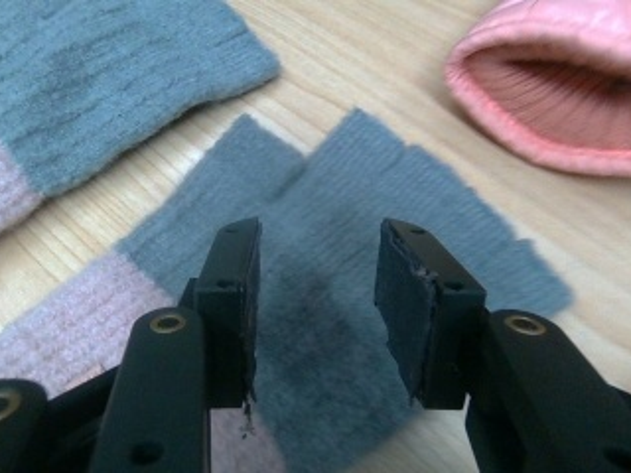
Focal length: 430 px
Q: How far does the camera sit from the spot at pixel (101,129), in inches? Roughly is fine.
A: Roughly 6 inches
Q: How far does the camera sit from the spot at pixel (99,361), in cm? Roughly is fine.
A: Roughly 10 centimetres
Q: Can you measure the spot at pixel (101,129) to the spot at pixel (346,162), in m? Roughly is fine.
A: Roughly 0.08 metres
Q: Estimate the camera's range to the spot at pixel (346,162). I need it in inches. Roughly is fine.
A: Roughly 6 inches
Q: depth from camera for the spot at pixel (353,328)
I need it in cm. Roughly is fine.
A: Roughly 10 centimetres
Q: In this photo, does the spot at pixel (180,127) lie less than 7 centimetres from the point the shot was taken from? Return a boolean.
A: False
